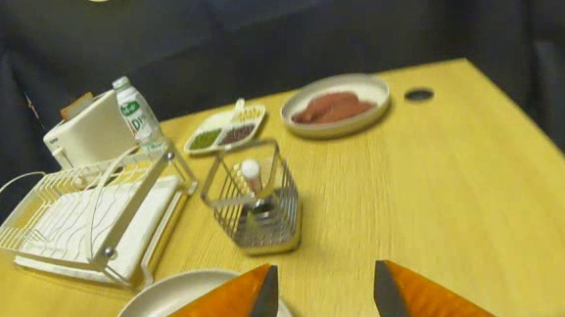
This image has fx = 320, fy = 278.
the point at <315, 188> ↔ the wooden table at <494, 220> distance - 220 millimeters
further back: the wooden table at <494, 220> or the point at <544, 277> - The wooden table at <494, 220>
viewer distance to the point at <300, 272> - 293 millimeters
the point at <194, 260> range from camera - 352 millimeters
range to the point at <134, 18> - 739 millimeters
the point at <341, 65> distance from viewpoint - 759 millimeters
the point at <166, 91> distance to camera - 857 millimeters
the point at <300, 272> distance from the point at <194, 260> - 135 millimeters
